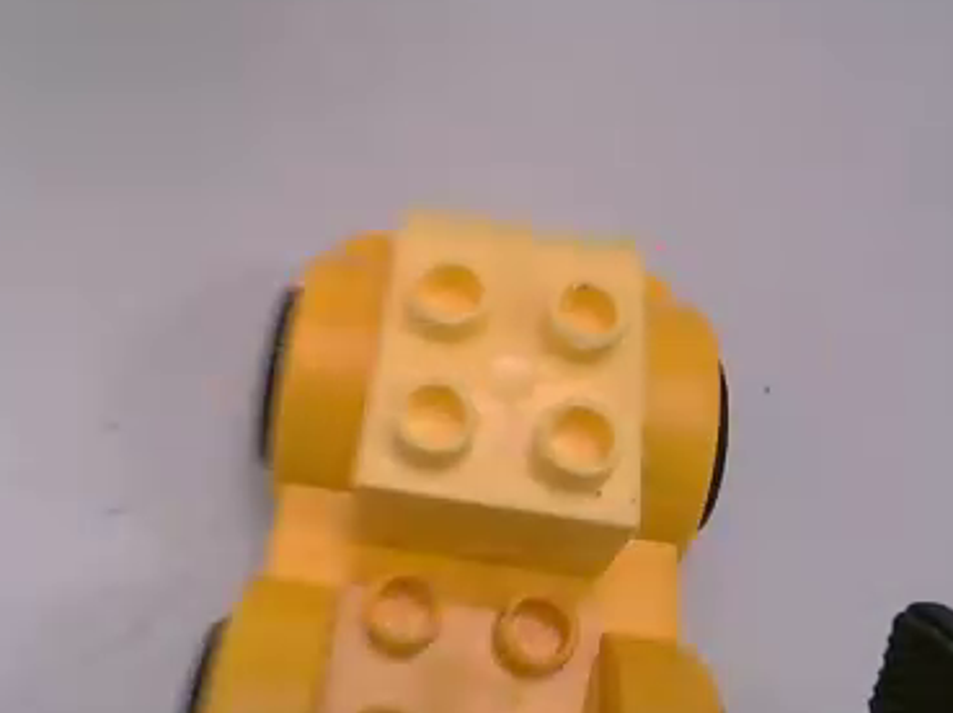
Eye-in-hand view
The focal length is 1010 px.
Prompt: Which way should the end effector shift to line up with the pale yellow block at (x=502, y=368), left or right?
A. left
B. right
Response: B

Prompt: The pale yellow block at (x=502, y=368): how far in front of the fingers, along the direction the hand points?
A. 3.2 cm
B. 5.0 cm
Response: A

